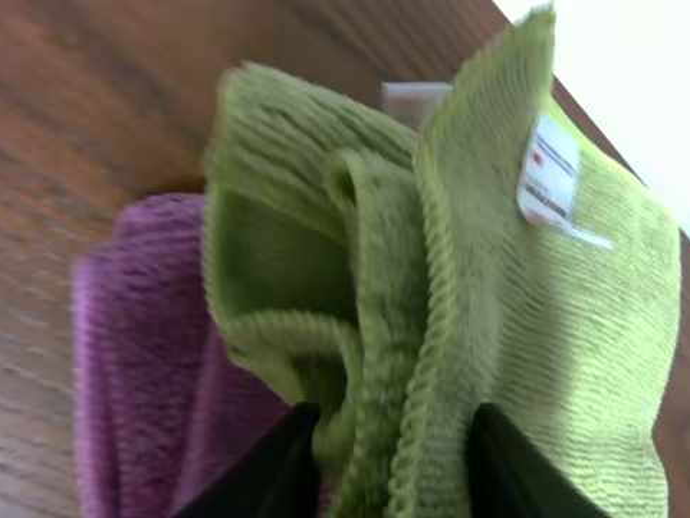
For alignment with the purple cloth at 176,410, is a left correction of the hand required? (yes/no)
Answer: yes
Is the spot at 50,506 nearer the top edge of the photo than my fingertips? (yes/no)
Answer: no
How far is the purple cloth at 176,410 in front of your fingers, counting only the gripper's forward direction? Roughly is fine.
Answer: 0.02 metres
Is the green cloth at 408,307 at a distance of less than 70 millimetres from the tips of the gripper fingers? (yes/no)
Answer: yes
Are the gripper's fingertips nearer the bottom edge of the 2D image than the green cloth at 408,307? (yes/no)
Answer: yes
